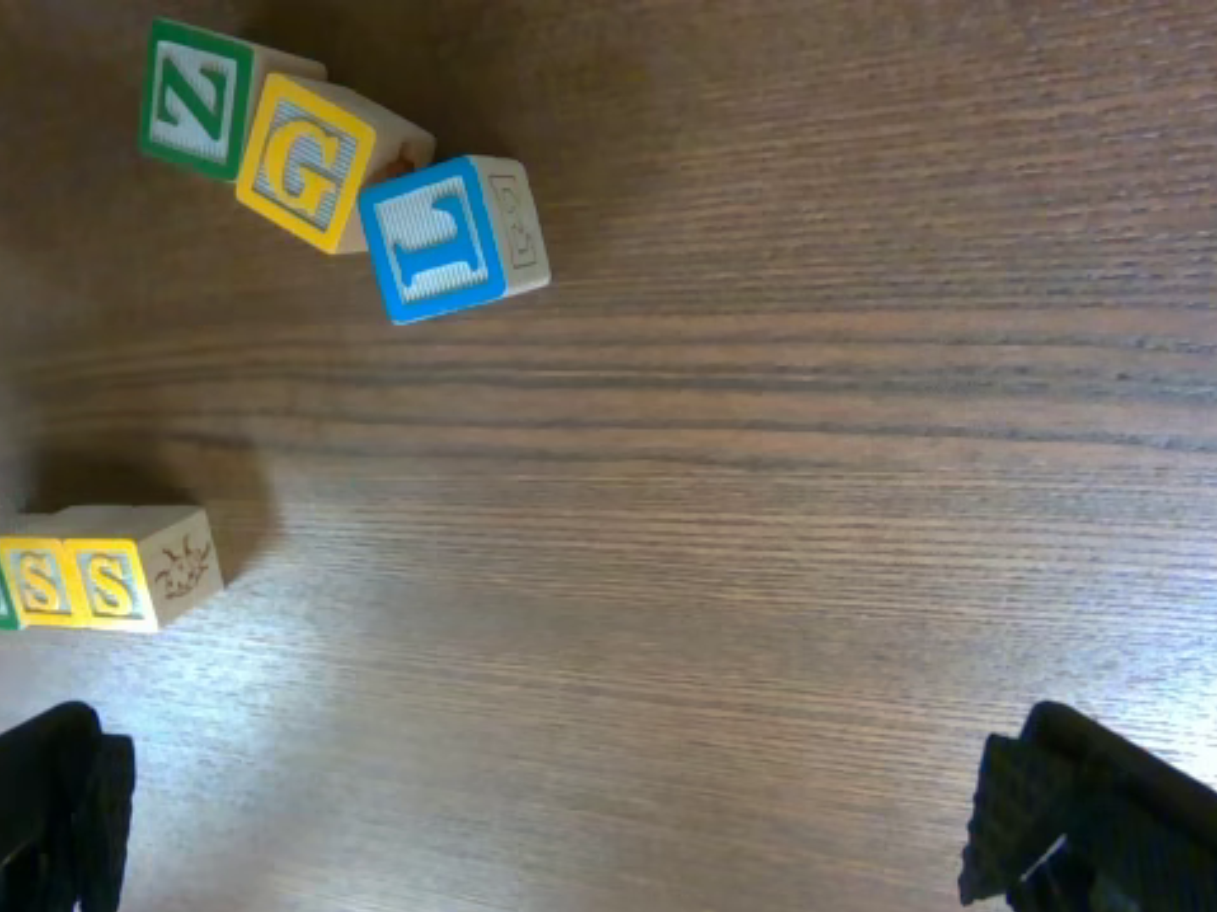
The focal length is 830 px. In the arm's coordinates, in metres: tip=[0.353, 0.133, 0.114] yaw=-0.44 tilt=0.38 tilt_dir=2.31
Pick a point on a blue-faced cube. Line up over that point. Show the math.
Blue-faced cube: at (448, 217)
Going straight down, the gripper lands at: (685, 466)
Error right in the image ≈ -0.048 m
Error up in the image ≈ 0.059 m
Image right, in the arm's axes = (cos(yaw), sin(yaw)) = (cos(-0.44), sin(-0.44)) = (0.905, -0.426)
Image up, in the arm's axes = (-sin(yaw), cos(yaw)) = (0.426, 0.905)
Move = error right × image right + error up × image up = -0.048 × (0.905, -0.426) + 0.059 × (0.426, 0.905) = (-0.018, 0.074) m
Target = tip + move = (0.353, 0.133) + (-0.018, 0.074) = (0.335, 0.207) m
Distance to move = √((-0.018)² + 0.074²) = 0.076 m
Lined up already (within 0.02 m)? 0.076 ≥ 0.02, so no
